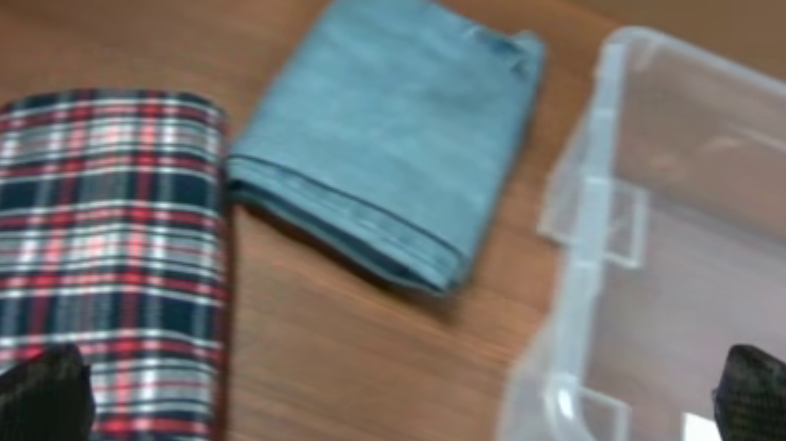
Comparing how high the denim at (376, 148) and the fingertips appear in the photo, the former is higher.
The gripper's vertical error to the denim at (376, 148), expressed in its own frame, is 11.3 cm down.
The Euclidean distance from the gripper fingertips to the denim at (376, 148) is 32.8 cm.
